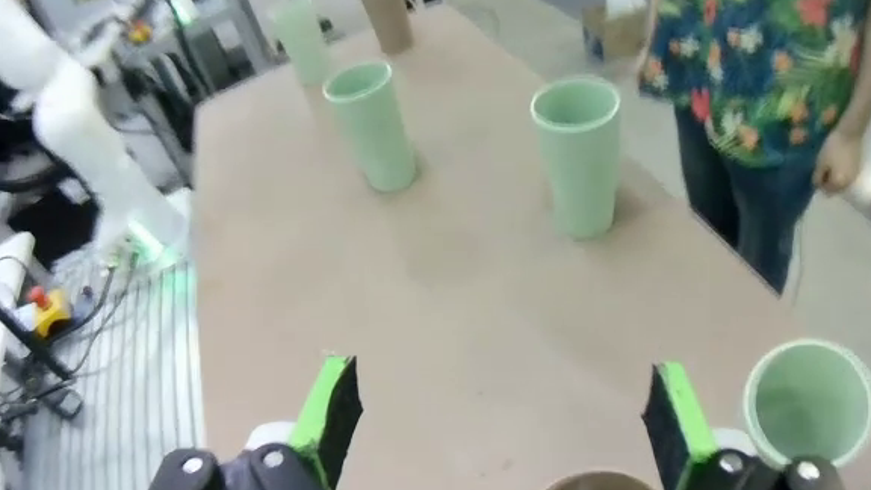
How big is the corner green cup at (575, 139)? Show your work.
Physical span ≈ 17.7 cm
Endpoints: (575, 79), (575, 238)
Span in pixels = 238 - 79 = 159 px
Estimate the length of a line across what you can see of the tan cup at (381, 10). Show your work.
Physical span ≈ 7.2 cm
Endpoints: (368, 15), (404, 3)
Span in pixels = √((404 - 368)² + (15 - 3)²) = 38 px
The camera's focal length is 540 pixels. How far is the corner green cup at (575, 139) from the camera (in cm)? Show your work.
Distance = focal length · physical span / span in pixels = 540 · 17.7 / 159 = 60.1 cm
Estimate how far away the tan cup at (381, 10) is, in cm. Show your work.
Distance = focal length · physical span / span in pixels = 540 · 7.2 / 38 = 102.3 cm
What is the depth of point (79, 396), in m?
0.747
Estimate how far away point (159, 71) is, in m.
2.312
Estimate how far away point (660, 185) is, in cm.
63.2
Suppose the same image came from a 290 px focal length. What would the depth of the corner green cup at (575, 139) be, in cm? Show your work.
Distance = focal length · physical span / span in pixels = 290 · 17.7 / 159 = 32.3 cm
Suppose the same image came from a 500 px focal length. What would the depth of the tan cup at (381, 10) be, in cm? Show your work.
Distance = focal length · physical span / span in pixels = 500 · 7.2 / 38 = 94.7 cm
